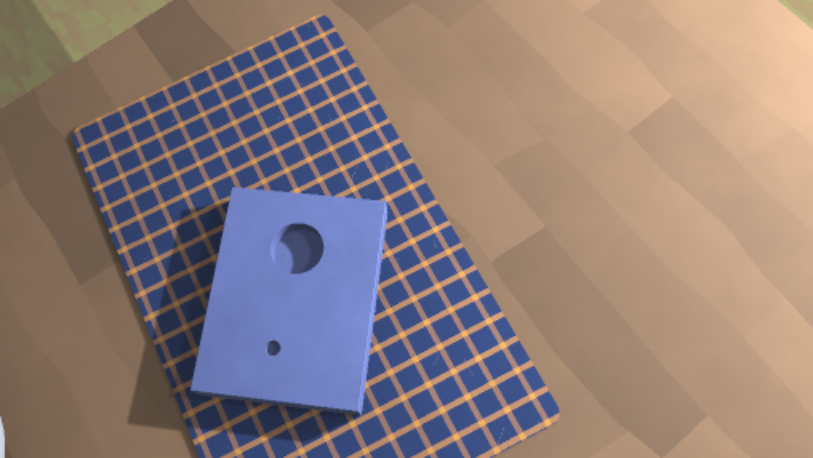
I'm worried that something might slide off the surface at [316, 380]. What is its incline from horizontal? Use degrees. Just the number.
0
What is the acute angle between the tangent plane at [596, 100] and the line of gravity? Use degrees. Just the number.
90
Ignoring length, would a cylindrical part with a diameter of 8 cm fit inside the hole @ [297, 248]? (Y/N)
N
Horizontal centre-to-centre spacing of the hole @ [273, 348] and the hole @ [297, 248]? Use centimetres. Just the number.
7
